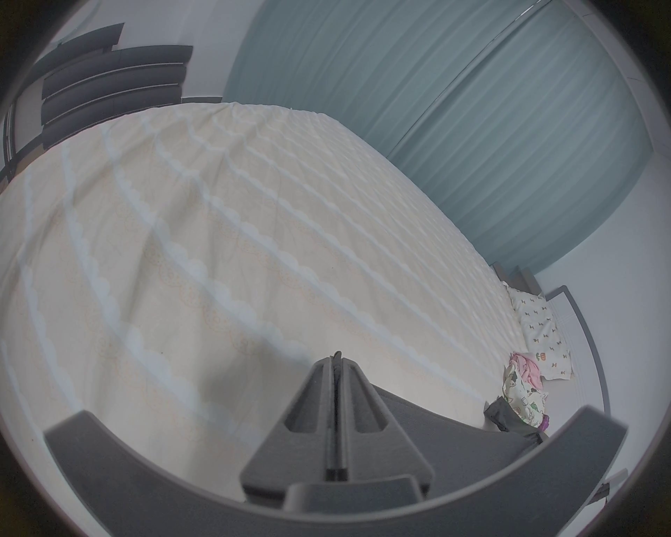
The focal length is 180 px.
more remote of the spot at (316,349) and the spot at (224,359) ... spot at (316,349)
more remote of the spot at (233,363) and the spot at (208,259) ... spot at (208,259)
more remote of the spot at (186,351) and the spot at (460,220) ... spot at (460,220)
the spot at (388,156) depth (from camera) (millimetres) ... 1121
